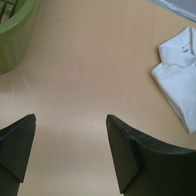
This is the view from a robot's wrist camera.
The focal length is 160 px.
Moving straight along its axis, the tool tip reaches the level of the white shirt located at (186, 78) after 22.6 centimetres.
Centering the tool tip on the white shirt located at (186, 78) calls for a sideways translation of 29.5 centimetres right.
